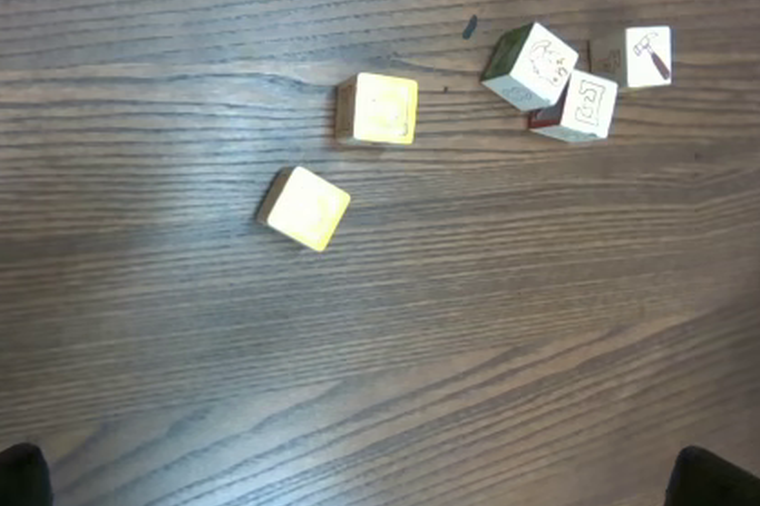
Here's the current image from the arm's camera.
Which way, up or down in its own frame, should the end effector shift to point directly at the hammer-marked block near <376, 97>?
For pointing at the hammer-marked block near <376, 97>, the required vertical shift in the end effector's frame is up.
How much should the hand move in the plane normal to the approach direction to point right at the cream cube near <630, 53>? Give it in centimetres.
To line the gripper up with the cream cube near <630, 53> in its own frame, it should move 14.8cm to the right and 3.9cm up.
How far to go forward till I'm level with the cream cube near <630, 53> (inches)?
Along the gripper's pointing direction, the cream cube near <630, 53> lies ahead of the fingertips by 10.0in.
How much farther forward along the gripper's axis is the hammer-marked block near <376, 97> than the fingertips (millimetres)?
Along the gripper's pointing direction, the hammer-marked block near <376, 97> lies ahead of the fingertips by 203mm.
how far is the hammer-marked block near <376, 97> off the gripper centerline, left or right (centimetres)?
I need to move sideways to line up with the hammer-marked block near <376, 97>, and the move is 1.3cm to the right.
